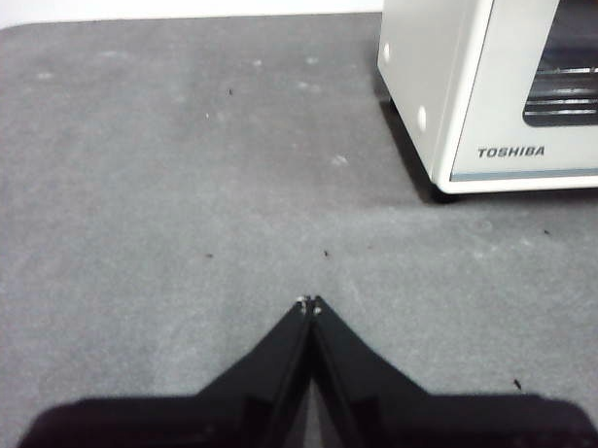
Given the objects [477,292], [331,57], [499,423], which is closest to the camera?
[499,423]

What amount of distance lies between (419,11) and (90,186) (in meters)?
0.266

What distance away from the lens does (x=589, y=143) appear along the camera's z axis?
0.856ft

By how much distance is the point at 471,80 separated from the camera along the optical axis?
0.231 m

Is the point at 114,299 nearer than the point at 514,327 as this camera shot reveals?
No

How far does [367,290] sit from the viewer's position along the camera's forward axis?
25.3cm

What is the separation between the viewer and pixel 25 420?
0.657 feet

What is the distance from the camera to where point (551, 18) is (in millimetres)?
210

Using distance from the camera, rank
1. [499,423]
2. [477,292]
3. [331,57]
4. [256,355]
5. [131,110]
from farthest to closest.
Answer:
[331,57] > [131,110] > [477,292] > [256,355] > [499,423]

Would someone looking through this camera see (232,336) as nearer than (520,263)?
Yes

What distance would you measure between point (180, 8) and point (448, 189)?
566 mm

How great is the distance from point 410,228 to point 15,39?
0.616 metres

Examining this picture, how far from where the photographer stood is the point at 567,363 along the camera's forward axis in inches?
8.42

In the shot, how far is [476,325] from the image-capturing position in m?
0.233

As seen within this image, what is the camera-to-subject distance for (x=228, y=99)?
45.2cm

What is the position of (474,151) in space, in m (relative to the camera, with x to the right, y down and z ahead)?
(0.106, -0.044, 0.263)

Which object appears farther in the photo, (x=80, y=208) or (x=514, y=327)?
(x=80, y=208)

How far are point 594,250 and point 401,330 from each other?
5.65 inches

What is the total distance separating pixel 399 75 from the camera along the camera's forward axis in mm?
354

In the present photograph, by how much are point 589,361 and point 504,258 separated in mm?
74

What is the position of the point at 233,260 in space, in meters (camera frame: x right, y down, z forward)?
(-0.040, 0.023, 0.274)

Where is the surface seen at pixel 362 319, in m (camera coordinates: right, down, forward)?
(0.034, 0.052, 0.238)

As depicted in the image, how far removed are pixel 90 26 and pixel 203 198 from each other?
0.479m
